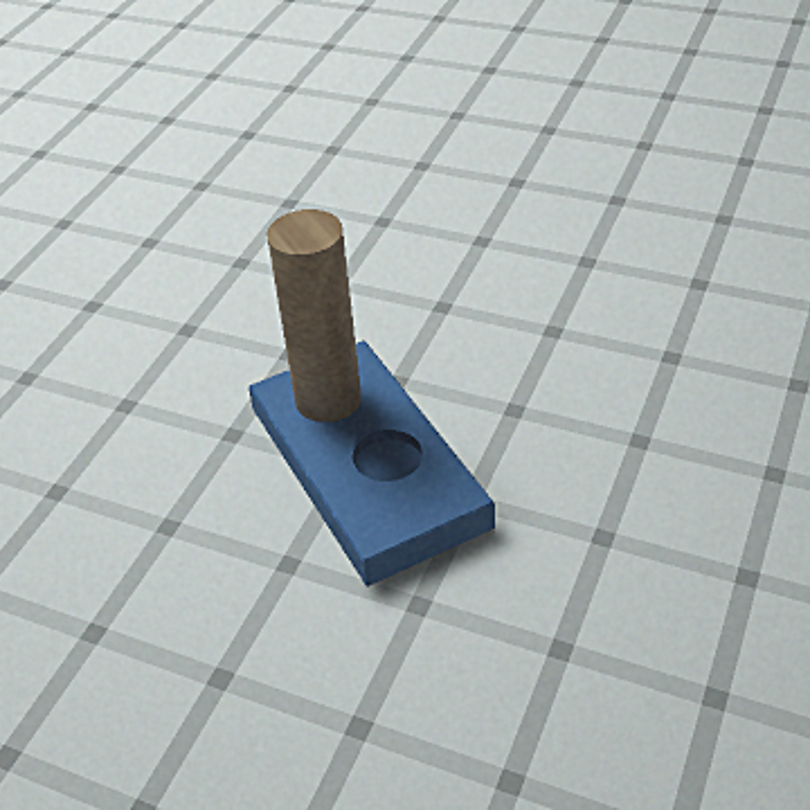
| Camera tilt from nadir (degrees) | 46 |
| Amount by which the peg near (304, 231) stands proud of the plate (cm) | 5.0 |
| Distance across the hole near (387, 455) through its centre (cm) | 1.6 |
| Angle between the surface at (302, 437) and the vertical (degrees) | 89 |
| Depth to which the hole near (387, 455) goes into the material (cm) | 0.3 |
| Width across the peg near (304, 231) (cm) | 1.6 |
